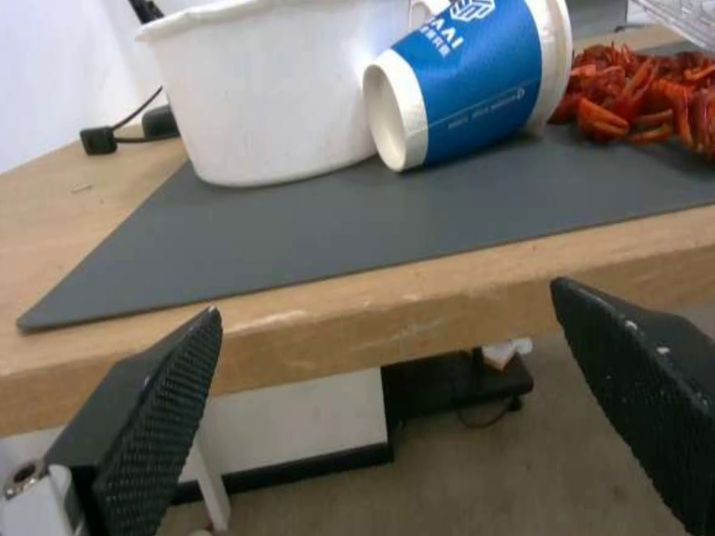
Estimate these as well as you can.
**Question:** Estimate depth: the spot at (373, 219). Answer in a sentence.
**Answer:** The distance from the camera to the spot at (373, 219) is 0.206 metres.

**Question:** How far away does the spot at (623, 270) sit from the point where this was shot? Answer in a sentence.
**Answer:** Relative to the camera, the spot at (623, 270) sits at a depth of 0.145 metres.

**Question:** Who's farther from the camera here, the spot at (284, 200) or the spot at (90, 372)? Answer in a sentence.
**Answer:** As for the spot at (284, 200) and the spot at (90, 372), the farther away is the spot at (284, 200).

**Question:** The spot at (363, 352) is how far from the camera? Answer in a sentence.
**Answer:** The z-distance from the camera to the spot at (363, 352) is 0.147 metres.

